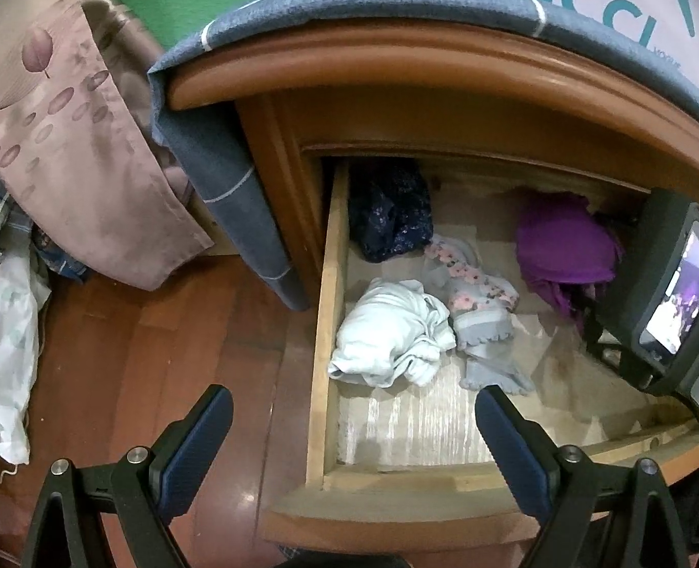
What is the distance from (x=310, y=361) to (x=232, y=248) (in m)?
0.279

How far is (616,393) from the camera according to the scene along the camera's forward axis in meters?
0.216

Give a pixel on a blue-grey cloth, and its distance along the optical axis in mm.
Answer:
[233,167], 174 mm

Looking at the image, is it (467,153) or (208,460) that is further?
(467,153)

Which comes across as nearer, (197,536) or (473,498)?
(473,498)

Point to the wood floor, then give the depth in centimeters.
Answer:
[161,361], 53.4 centimeters

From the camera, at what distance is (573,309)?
0.771ft

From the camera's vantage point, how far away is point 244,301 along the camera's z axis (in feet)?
1.915

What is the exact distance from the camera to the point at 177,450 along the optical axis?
66 mm

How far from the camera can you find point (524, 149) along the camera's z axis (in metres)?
0.154

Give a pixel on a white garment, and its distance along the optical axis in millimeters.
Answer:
[392,336], 193 millimeters

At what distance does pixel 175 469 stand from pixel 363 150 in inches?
7.09

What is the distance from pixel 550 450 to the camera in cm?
6.3

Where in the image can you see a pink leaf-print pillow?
(64, 146)

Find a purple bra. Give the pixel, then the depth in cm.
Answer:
[561, 249], 22.1 cm

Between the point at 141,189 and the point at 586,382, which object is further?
the point at 141,189

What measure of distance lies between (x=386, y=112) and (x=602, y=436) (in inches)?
12.81

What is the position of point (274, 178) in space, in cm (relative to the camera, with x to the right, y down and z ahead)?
(-4.9, -6.9, 19.4)

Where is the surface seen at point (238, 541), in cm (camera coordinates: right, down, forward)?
(-19.2, 43.1, 37.8)

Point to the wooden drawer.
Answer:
(326, 310)

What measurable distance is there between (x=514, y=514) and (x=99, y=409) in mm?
750

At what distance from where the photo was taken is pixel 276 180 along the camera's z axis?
19.6 cm

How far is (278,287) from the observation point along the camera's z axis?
325mm
